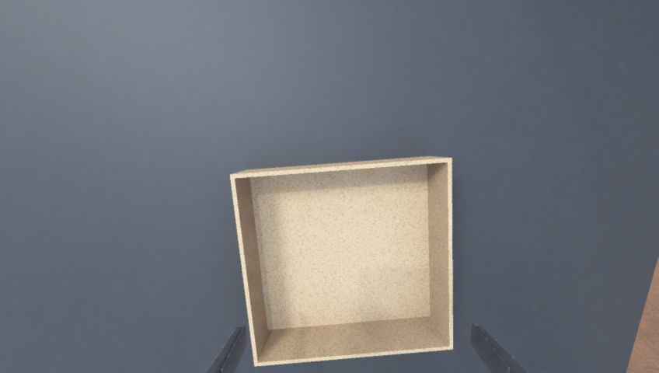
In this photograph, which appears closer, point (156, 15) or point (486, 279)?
point (156, 15)

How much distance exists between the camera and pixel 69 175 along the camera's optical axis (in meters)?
0.190

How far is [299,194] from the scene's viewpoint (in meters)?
0.193

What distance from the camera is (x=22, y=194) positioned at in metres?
0.191

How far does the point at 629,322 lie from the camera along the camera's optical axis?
0.218 metres

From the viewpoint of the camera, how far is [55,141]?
7.33 inches

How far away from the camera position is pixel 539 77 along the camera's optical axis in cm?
18.8

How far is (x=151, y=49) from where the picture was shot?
17.9 cm

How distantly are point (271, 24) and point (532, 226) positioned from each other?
0.799 ft

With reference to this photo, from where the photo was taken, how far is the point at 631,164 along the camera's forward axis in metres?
0.199

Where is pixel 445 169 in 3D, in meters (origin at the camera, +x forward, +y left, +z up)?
(0.163, -0.072, 0.011)

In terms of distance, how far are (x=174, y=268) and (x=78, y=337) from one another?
0.319 ft

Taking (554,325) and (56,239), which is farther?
(554,325)

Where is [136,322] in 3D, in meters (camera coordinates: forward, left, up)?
(0.207, 0.152, -0.107)

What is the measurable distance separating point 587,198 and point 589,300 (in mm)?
86

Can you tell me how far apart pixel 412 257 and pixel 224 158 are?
159 millimetres

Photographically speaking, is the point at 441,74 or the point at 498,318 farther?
the point at 498,318
